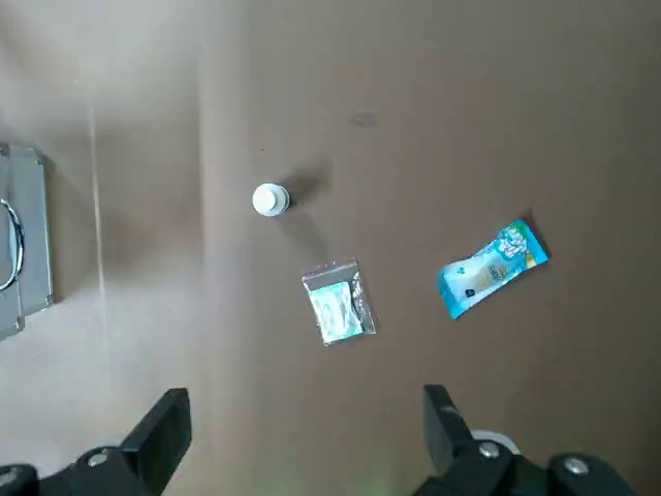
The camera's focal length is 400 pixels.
1. How far from the camera would you say the spot at pixel (99, 116) is?
0.609 m
2. Depth of the spot at pixel (263, 80) from the viewer?
0.600 m
3. How far away from the viewer does the spot at pixel (549, 439) sit?
0.671 m
